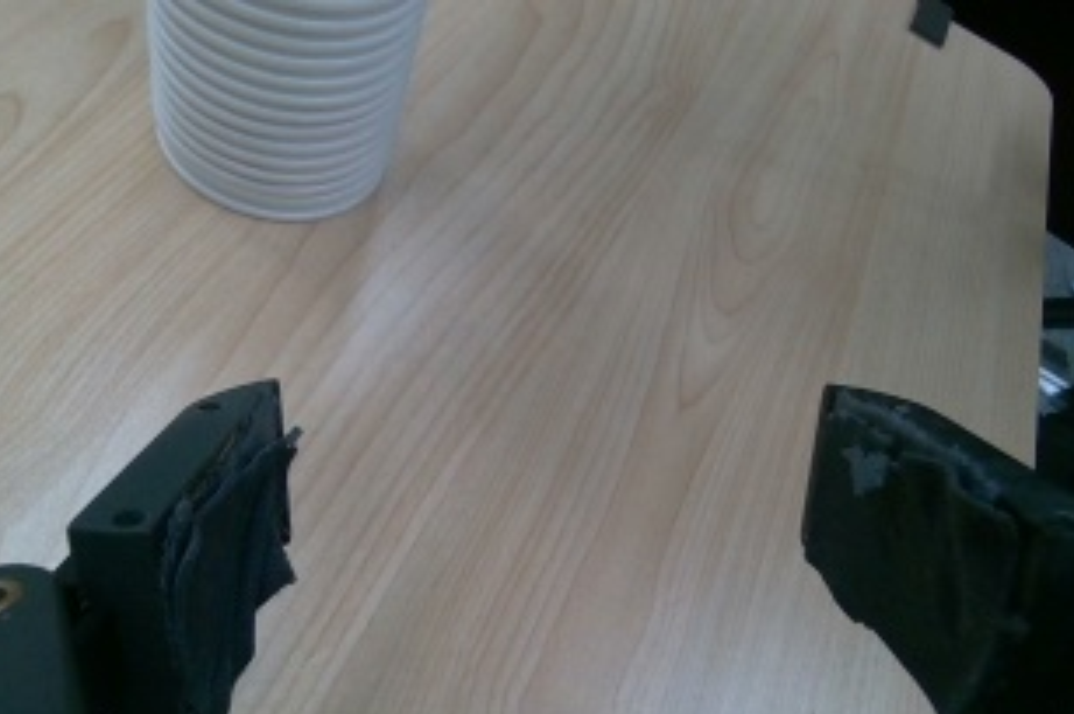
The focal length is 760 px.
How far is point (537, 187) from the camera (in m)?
0.267
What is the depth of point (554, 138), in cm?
28.2
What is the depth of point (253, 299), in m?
0.214
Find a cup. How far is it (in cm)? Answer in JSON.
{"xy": [278, 71], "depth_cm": 18.5}
